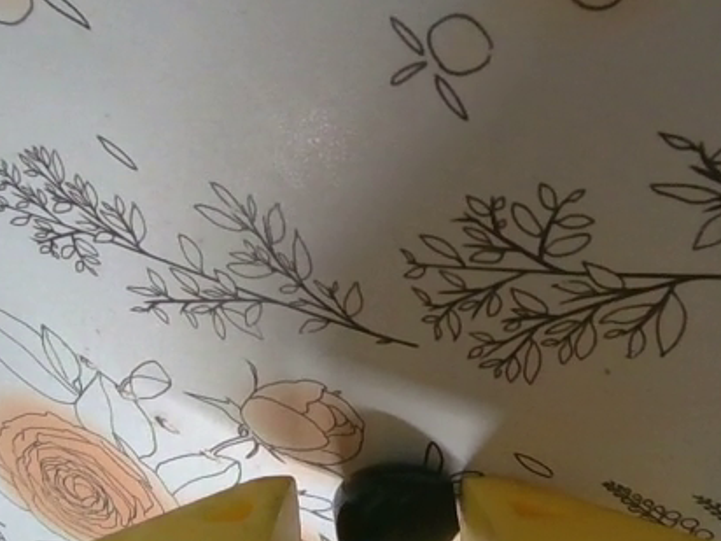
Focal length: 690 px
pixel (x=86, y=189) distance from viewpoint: 87 mm
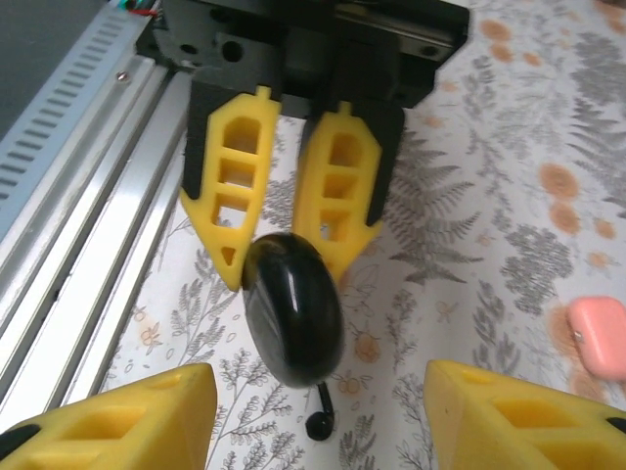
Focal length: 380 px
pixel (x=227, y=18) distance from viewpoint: 113 mm
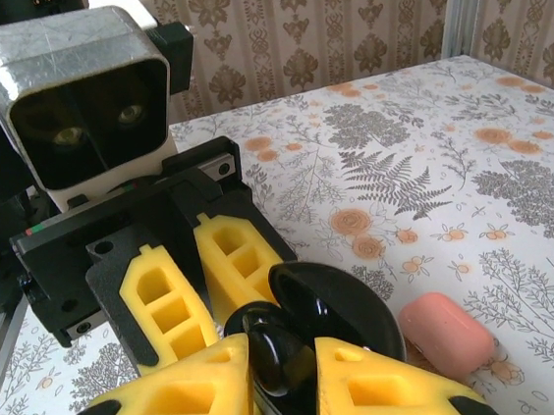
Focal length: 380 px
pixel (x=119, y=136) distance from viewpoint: 115 mm
